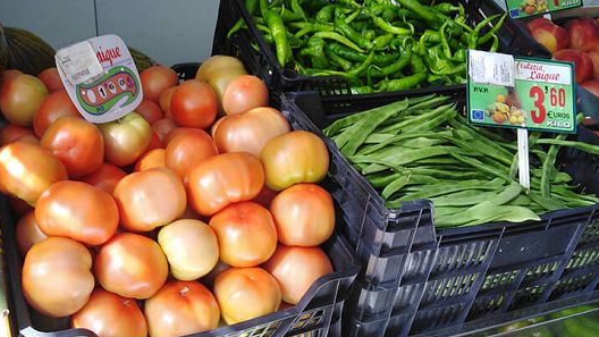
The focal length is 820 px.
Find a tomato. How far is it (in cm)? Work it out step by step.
Location: (77, 212)
Edge pixels: (36, 202), (117, 221)
Size in pixels = √((117 − 36)² + (221 − 202)²) = 83 px
Physical size ≈ 8.4 cm
Depth = focal length × physical size ÷ size in pixels = 820 × 8.4 ÷ 83 = 83.0 cm
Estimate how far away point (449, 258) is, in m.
0.883
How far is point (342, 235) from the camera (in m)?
0.925
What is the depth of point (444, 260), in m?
0.880
